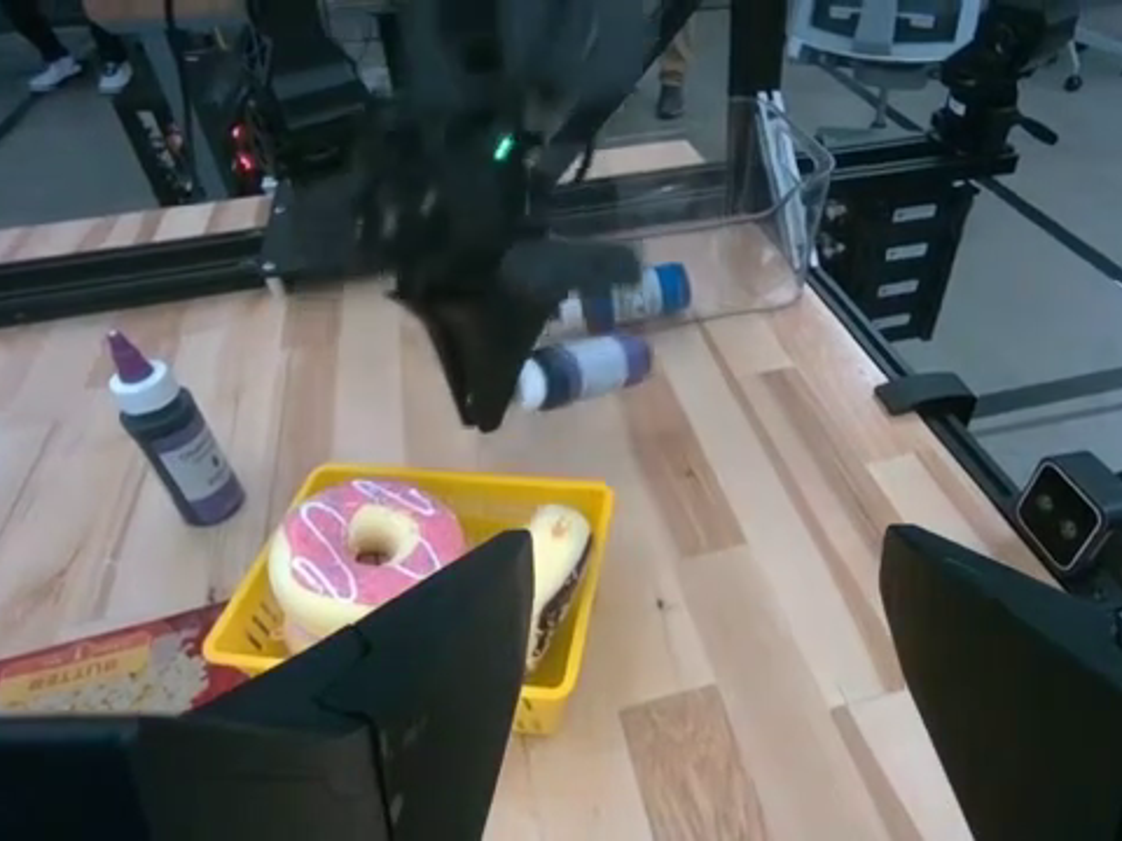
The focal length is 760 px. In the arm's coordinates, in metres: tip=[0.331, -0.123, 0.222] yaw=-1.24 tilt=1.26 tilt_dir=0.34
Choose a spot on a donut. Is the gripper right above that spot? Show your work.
Donut: pixel (370, 536)
Where the gripper would land: below the picture
Error right in the picture ≈ -0.143 m
Error up in the picture ≈ 0.165 m
Picture right, in the arm's axes = (cos(yaw), sin(yaw)) = (cos(-1.24), sin(-1.24)) = (0.325, -0.946)
Picture up, in the arm's axes = (-sin(yaw), cos(yaw)) = (0.946, 0.325)
Move = error right × picture right + error up × picture up = -0.143 × (0.325, -0.946) + 0.165 × (0.946, 0.325) = (0.110, 0.189) m
New position = tip + move = (0.331, -0.123) + (0.110, 0.189) = (0.441, 0.066) m
Length of the move = √(0.110² + 0.189²) = 0.219 m
Lined up (within 0.02 m)? 0.219 ≥ 0.02, so no
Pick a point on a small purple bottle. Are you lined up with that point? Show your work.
Small purple bottle: pixel (162, 419)
Where the gripper would land: below the picture
Error right in the picture ≈ -0.265 m
Error up in the picture ≈ 0.232 m
Picture right, in the arm's axes = (cos(yaw), sin(yaw)) = (cos(-1.24), sin(-1.24)) = (0.325, -0.946)
Picture up, in the arm's axes = (-sin(yaw), cos(yaw)) = (0.946, 0.325)
Move = error right × picture right + error up × picture up = -0.265 × (0.325, -0.946) + 0.232 × (0.946, 0.325) = (0.133, 0.326) m
New position = tip + move = (0.331, -0.123) + (0.133, 0.326) = (0.464, 0.203) m
Length of the move = √(0.133² + 0.326²) = 0.352 m
Lined up (within 0.02 m)? 0.352 ≥ 0.02, so no
